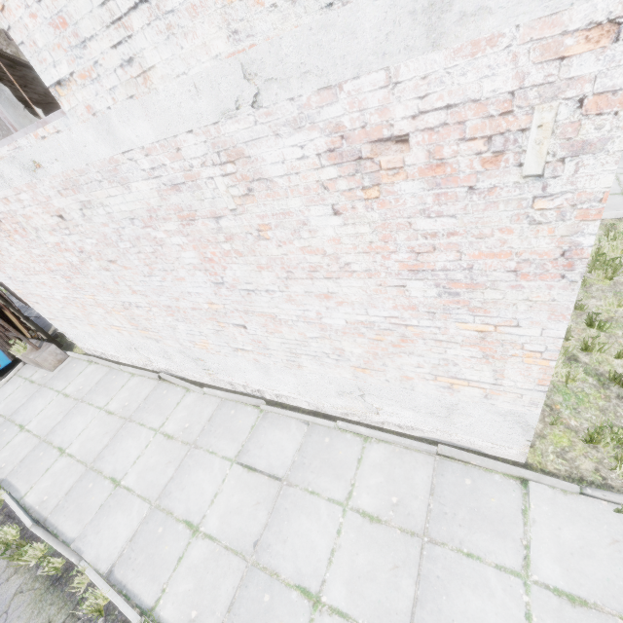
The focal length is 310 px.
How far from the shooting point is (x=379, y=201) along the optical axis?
7.37 ft

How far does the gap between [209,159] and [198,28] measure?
2.70 ft

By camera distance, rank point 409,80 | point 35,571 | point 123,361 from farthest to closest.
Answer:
point 123,361 > point 35,571 > point 409,80

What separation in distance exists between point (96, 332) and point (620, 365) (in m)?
9.78

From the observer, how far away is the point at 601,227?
21.3ft

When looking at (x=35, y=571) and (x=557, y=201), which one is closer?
(x=557, y=201)

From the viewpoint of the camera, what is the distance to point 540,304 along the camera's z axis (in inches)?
91.0

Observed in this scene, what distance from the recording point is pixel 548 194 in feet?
5.93

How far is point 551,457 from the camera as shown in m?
3.88

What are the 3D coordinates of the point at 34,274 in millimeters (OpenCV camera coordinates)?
(-5456, -738, 6137)

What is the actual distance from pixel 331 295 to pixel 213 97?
1.88 metres

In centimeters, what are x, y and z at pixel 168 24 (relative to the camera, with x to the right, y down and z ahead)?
(-91, -182, 198)

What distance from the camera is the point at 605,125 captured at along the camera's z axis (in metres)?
1.51

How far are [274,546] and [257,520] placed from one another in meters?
0.42

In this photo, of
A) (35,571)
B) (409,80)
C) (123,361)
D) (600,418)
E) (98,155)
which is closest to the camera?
(409,80)

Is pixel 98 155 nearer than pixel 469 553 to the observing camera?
Yes

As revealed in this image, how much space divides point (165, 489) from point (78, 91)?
5.45m

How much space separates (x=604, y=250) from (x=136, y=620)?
30.5 feet

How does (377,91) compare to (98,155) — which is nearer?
(377,91)

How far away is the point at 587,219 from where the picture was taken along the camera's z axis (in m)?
1.82

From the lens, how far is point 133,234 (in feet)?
12.4

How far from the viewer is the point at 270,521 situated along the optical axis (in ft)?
14.2

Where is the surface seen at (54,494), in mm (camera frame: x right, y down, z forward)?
(-4762, 3394, 5762)
